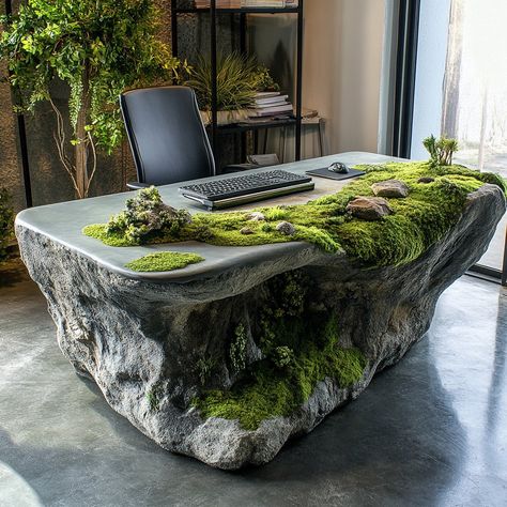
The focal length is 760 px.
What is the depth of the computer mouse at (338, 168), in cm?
334.4
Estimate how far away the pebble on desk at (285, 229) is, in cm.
245.5
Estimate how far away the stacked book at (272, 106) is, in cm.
499.6
